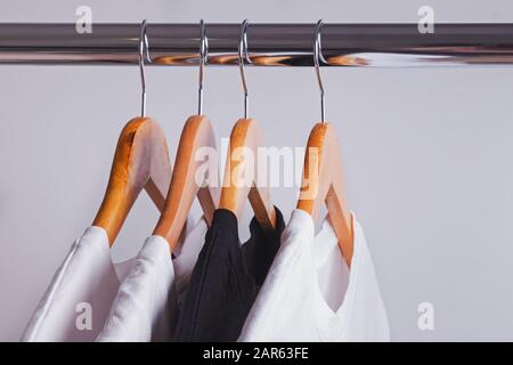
sensor-to-black t-shirt @ <226, 280> distance (m): 0.826
sensor-to-spot at <302, 37> distance (m): 0.904
sensor-to-light wood hanger @ <326, 171> distance (m): 0.915
sensor-to-hanger hook @ <317, 64> distance (m): 0.908
sensor-to-spot at <213, 260> distance (m): 0.818
sensor-to-spot at <485, 37> distance (m): 0.888
the spot at <204, 299> depth estimate (m): 0.803
the black t-shirt @ <226, 280> to the light wood hanger @ <326, 171> straight line (m): 0.145
